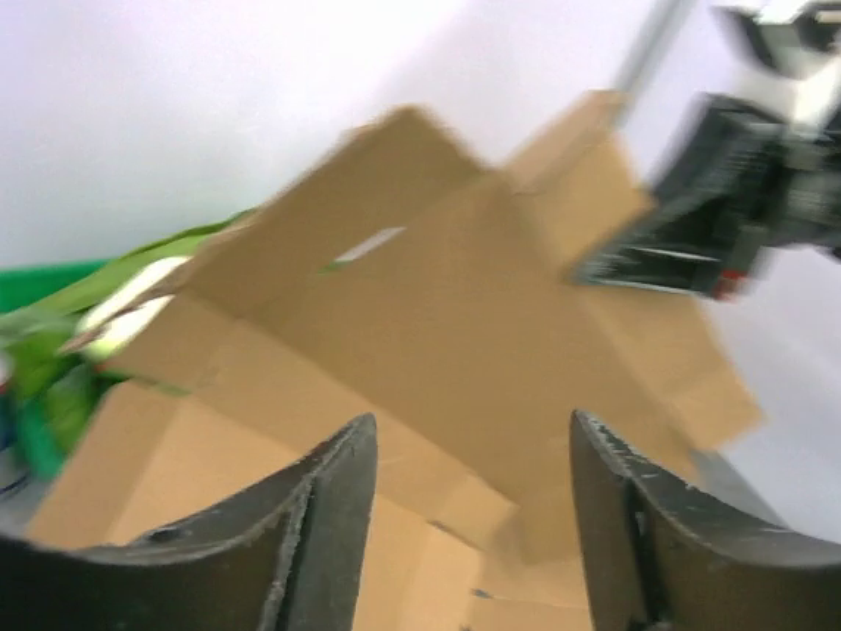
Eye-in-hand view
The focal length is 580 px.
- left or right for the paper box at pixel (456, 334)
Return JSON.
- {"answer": "left"}
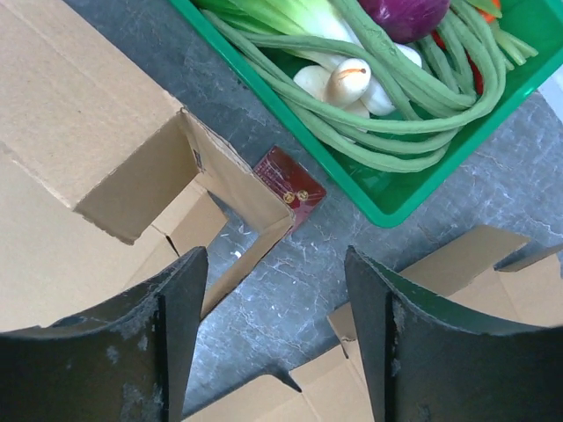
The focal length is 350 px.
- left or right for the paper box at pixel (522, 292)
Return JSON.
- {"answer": "right"}
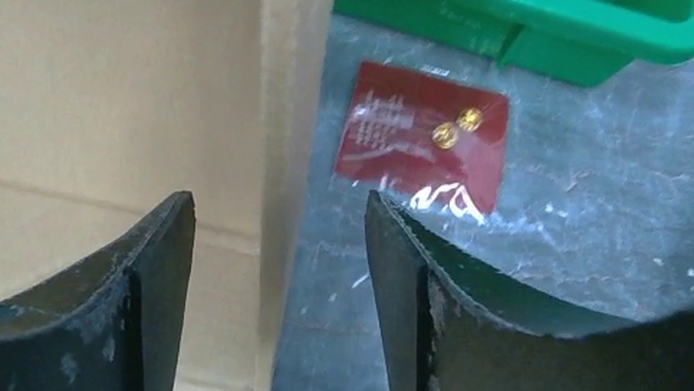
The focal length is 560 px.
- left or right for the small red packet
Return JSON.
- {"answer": "right"}
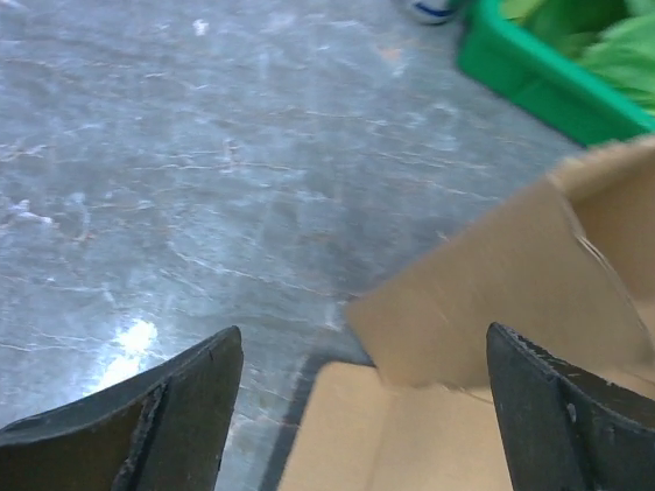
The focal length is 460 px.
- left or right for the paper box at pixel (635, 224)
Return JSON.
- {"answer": "right"}
